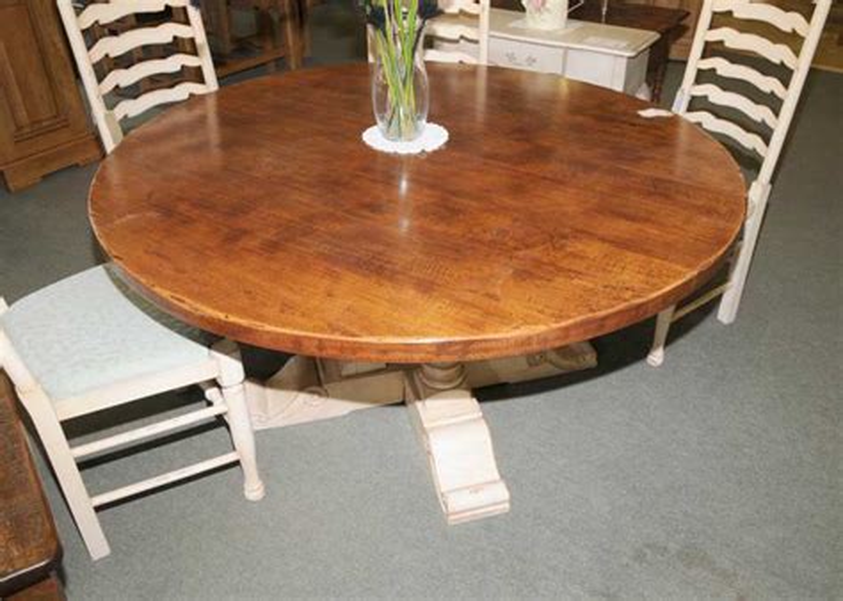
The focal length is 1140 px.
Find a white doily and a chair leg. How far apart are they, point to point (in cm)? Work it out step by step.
White doily: pixel (408, 148), depth ≈ 259.6 cm
Chair leg: pixel (68, 475), depth ≈ 248.4 cm
Difference in the image plane ≈ 103.5 cm
Depth difference = 259.6 - 248.4 = 11.2 cm
Distance = √(difference in the image plane² + depth difference²) = √(103.5² + 11.2²) = 104.1 cm
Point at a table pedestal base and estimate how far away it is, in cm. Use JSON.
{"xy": [427, 408], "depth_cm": 284.7}
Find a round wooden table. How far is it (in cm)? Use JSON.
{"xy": [415, 224], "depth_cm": 230.7}
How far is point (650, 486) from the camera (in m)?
2.807
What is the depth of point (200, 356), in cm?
248.9
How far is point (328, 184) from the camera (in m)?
2.458
